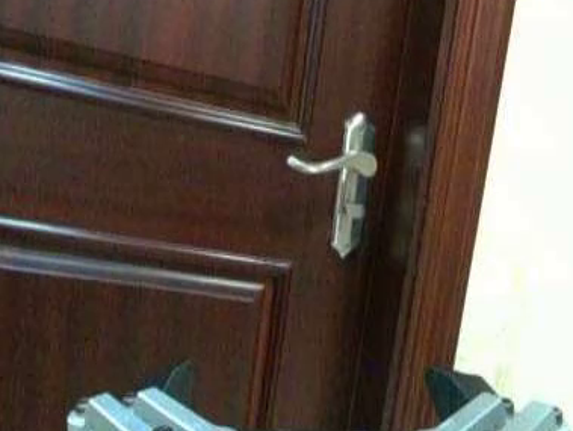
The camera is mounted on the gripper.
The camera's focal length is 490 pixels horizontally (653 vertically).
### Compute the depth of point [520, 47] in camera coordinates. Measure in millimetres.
592

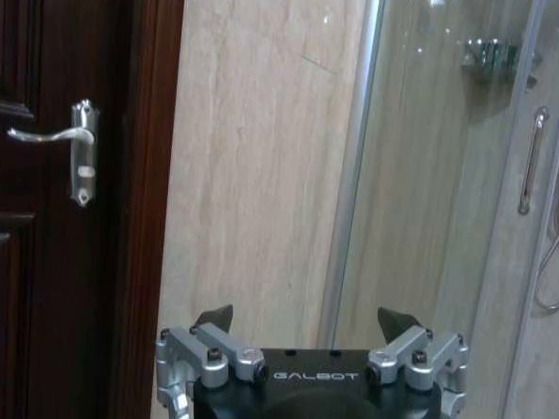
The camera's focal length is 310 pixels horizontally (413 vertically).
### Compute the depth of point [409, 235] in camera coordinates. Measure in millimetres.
753

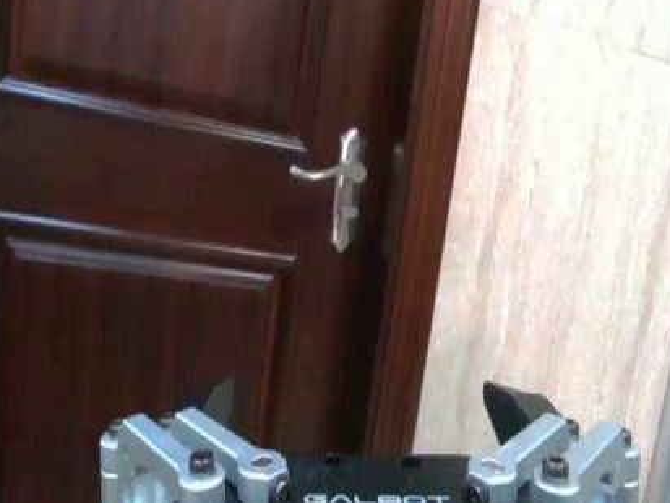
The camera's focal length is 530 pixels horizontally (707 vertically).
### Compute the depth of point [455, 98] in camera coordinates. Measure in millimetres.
738

